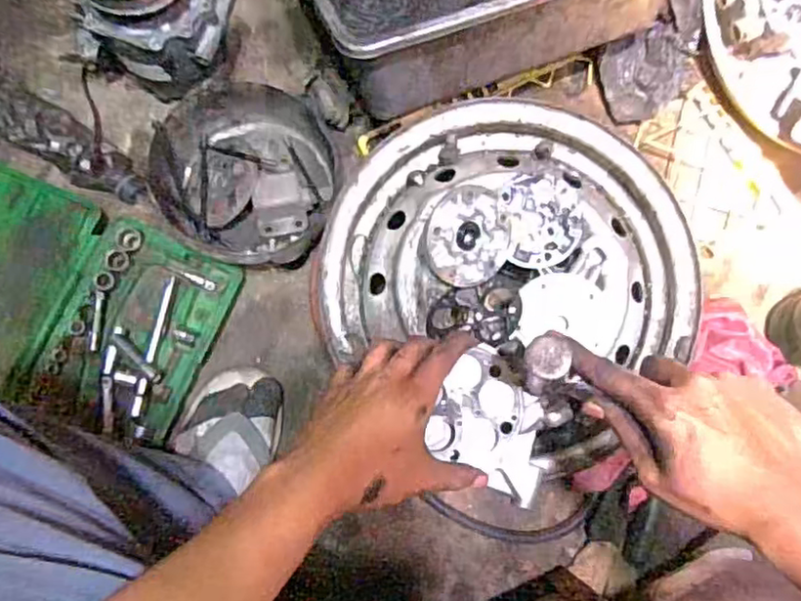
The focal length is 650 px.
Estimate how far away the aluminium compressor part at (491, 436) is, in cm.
49.7
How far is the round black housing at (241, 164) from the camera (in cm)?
72.1
